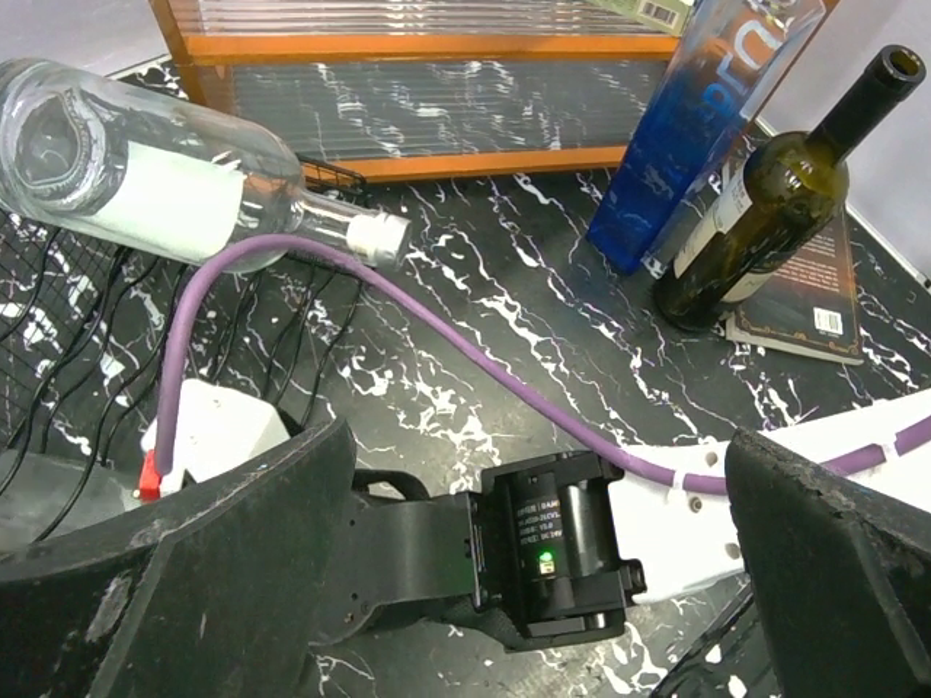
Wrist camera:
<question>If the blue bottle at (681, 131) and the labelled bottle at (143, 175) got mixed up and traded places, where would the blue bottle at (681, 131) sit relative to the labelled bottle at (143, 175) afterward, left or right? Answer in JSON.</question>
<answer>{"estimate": "left"}</answer>
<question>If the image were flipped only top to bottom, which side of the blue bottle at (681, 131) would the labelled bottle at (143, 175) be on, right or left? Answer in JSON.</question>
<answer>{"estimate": "left"}</answer>
